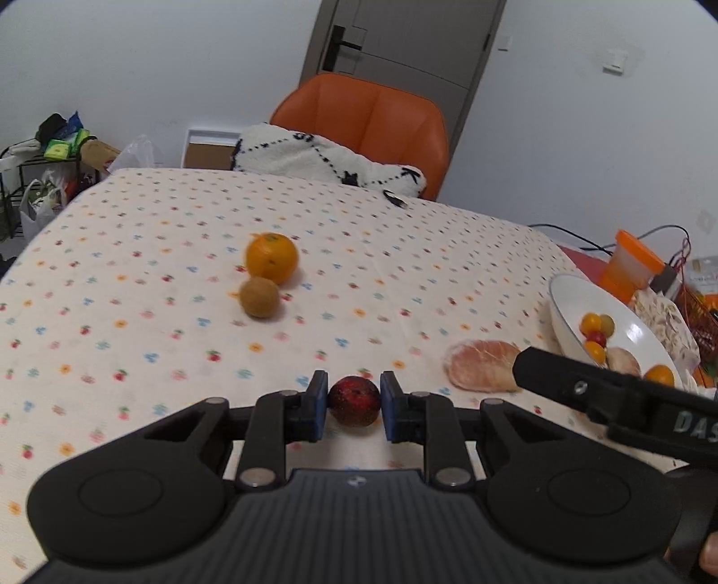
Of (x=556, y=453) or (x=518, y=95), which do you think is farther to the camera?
(x=518, y=95)

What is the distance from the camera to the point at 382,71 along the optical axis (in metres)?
1.257

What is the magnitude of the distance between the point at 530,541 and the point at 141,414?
0.157m

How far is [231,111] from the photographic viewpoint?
1.241m

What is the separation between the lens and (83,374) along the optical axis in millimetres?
128

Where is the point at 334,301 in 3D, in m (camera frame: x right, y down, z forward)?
(-0.015, 0.001, 0.231)

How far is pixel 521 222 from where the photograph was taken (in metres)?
1.152

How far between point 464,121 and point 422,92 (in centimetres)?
27.4

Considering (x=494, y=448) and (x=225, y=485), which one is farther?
(x=494, y=448)

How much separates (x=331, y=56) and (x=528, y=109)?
863 mm

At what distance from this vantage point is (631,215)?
2.281 ft

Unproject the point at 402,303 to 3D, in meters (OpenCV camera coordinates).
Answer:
(0.034, 0.003, 0.249)

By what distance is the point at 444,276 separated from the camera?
30.0 centimetres

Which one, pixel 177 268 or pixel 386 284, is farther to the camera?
pixel 386 284

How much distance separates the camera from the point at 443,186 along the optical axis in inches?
66.07

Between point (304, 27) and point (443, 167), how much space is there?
1011 millimetres

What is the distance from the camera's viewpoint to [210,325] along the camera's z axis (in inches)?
7.21

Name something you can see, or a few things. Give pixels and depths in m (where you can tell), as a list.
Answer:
- worktop [134, 269]: 0.198 m
- dark red fruit [354, 400]: 0.134 m
- peeled segment [483, 370]: 0.195 m
- plate [565, 309]
